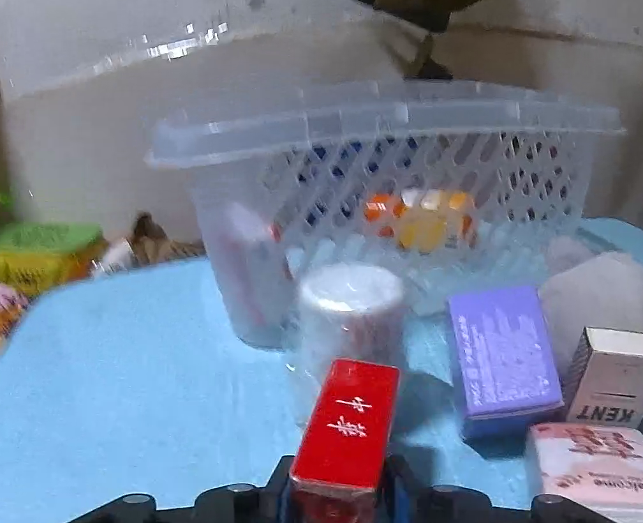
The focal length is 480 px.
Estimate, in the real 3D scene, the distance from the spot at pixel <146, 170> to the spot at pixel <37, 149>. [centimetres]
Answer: About 28.2 centimetres
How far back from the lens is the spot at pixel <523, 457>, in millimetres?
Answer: About 169 millimetres
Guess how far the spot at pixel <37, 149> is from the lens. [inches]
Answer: About 37.0 inches
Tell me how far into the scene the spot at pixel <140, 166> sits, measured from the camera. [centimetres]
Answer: About 98.6 centimetres
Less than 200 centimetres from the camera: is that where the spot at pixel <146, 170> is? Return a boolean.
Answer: True
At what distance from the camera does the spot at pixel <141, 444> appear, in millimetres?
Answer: About 199 millimetres
